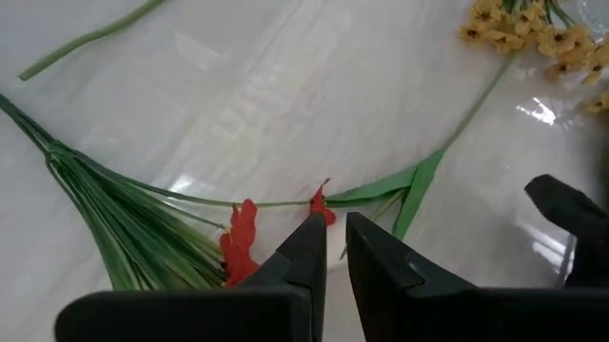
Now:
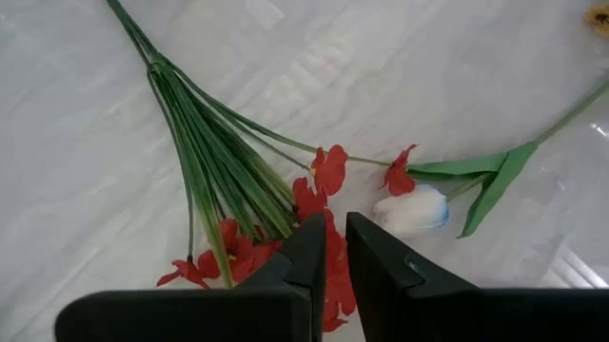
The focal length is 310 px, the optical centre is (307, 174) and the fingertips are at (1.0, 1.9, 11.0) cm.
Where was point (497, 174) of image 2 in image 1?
[410, 188]
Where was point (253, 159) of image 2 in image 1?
[173, 225]
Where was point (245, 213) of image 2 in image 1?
[172, 283]
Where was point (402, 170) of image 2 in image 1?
[321, 205]
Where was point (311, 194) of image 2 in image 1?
[234, 249]
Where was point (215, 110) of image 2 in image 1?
[123, 186]
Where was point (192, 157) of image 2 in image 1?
[107, 238]
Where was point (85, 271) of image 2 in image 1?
out of view
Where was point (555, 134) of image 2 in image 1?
[456, 139]
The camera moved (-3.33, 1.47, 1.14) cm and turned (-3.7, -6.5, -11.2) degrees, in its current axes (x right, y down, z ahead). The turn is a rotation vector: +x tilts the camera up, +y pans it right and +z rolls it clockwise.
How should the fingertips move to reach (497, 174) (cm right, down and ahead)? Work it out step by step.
Same point in image 1: (410, 188)
Lens distortion: small
Without the rotation = (410, 188) rotated by (3.7, 6.5, 11.2) degrees = (447, 192)
Disparity in x = 447 - 497 = -50 px
Pixels from centre = 447 - 307 = 140 px
Depth = (focal length * move right - pixels from centre * move ahead) / disparity = (310 * (-3.33) - 140 * 1.14) / (-50) = (-1032.3 - 159.6) / (-50) = -1191.9 / (-50) = 23.8 cm
Right of the camera = (x - centre x) * depth / focal length = (497 - 307) * 23.8 / 310 = 14.6 cm
Down from the camera = (y - centre y) * depth / focal length = (174 - 174) * 23.8 / 310 = 0.0 cm
From the fingertips = (right, down, depth) - fingertips = (14.6, 0.0, 23.8) - (1.0, 1.9, 11.0) = (13.6, -1.9, 12.8) cm
Between the fingers? no
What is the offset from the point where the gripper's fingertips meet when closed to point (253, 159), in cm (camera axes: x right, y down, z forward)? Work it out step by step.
Same point in image 1: (173, 225)
Lens distortion: small
Without the rotation = (173, 225) rotated by (3.7, 6.5, 11.2) degrees = (208, 181)
Disparity in x = 208 - 253 = -45 px
Pixels from centre = 208 - 307 = -99 px
Depth = (focal length * move right - pixels from centre * move ahead) / disparity = (310 * (-3.33) - (-99) * 1.14) / (-45) = (-1032.3 - (-112.86)) / (-45) = -919.44 / (-45) = 20.4 cm
Right of the camera = (x - centre x) * depth / focal length = (253 - 307) * 20.4 / 310 = -3.6 cm
Down from the camera = (y - centre y) * depth / focal length = (159 - 174) * 20.4 / 310 = -1.0 cm
From the fingertips = (right, down, depth) - fingertips = (-3.6, -1.0, 20.4) - (1.0, 1.9, 11.0) = (-4.6, -2.9, 9.4) cm
Between the fingers? no
